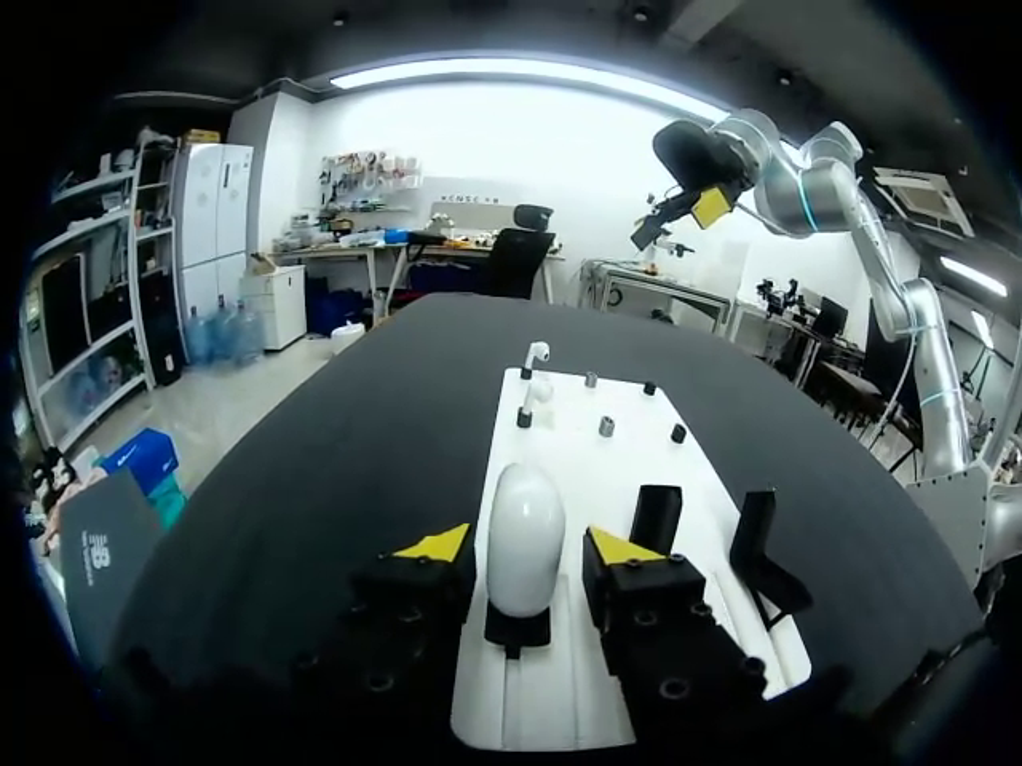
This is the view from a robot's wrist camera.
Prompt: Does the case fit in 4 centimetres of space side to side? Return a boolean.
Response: true

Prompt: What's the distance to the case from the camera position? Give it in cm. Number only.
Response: 8.8

